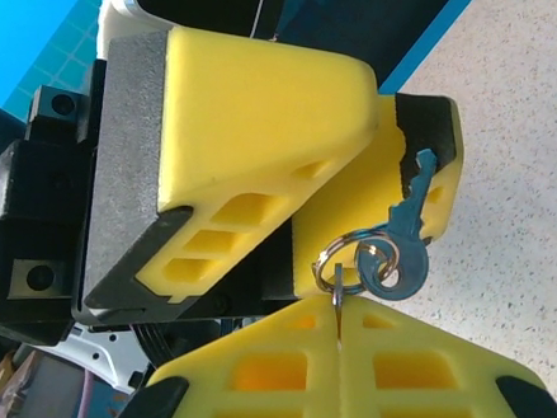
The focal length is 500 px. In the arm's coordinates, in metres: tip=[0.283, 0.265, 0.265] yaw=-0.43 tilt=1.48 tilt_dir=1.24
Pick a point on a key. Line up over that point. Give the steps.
Key: pixel (414, 247)
Spot straight below the gripper: (340, 322)
Error right in the image ≈ 0.018 m
Error up in the image ≈ 0.008 m
Image right, in the arm's axes = (cos(yaw), sin(yaw)) = (cos(-0.43), sin(-0.43)) = (0.909, -0.417)
Image up, in the arm's axes = (-sin(yaw), cos(yaw)) = (0.417, 0.909)
Move = error right × image right + error up × image up = 0.018 × (0.909, -0.417) + 0.008 × (0.417, 0.909) = (0.020, 0.000) m
Target = tip + move = (0.283, 0.265) + (0.020, 0.000) = (0.303, 0.265) m
Distance to move = √(0.020² + 0.000²) = 0.02000 m
Lined up before the move (within 0.02 m)? 0.02000 ≥ 0.02, so no
